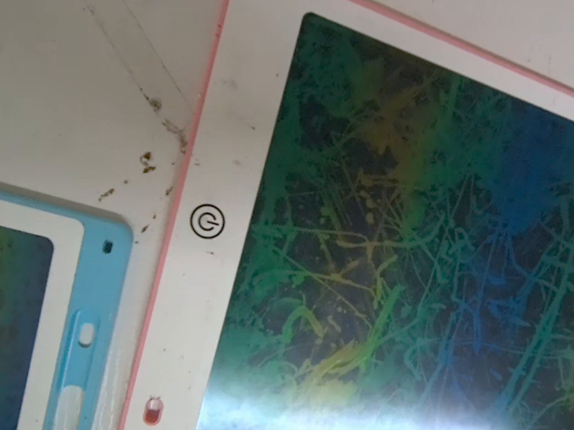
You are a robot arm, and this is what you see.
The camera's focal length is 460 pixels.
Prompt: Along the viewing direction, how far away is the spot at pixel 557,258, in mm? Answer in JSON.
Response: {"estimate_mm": 194}

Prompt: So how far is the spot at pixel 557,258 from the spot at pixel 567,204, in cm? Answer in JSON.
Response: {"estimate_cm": 2.4}

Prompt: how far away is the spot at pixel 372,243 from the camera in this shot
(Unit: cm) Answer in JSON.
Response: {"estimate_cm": 19.4}

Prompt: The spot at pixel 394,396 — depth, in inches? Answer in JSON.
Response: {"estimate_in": 7.8}

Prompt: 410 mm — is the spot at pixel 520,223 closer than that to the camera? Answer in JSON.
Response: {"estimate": true}

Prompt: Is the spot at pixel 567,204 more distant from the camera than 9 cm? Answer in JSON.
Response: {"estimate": true}

